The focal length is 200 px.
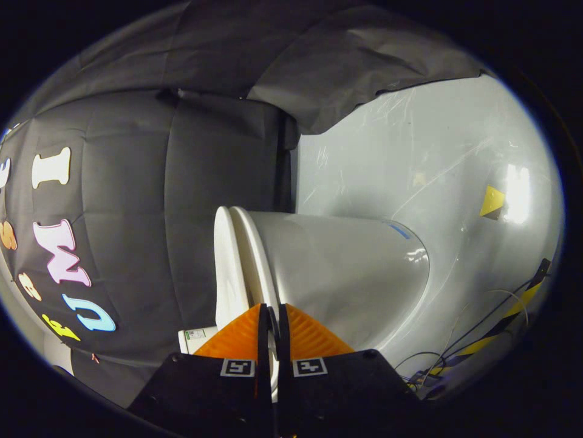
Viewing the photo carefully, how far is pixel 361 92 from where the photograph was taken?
41.4cm

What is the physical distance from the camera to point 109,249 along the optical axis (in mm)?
511

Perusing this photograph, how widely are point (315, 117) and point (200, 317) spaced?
110.2 centimetres

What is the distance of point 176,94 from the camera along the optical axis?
49.1 cm

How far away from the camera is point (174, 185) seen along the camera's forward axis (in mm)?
589

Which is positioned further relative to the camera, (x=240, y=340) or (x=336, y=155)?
(x=336, y=155)

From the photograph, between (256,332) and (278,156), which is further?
(278,156)

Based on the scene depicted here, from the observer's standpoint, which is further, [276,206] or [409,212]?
[276,206]

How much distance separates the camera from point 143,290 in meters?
0.62

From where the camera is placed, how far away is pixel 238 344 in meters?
0.08

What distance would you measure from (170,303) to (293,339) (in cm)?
88.5

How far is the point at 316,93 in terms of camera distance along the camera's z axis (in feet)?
1.70

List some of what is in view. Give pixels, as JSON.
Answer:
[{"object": "small yellow marker", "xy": [492, 201]}, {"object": "white toilet", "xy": [343, 274]}, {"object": "lid", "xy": [225, 267]}]

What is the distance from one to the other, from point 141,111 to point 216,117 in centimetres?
29.6

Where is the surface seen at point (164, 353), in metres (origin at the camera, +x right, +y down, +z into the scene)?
(-0.736, 0.918, 0.726)

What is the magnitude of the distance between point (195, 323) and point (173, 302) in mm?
199

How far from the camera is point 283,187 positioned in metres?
0.80

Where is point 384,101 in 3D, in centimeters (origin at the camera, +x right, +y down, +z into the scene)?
(22.6, -31.9, 35.6)
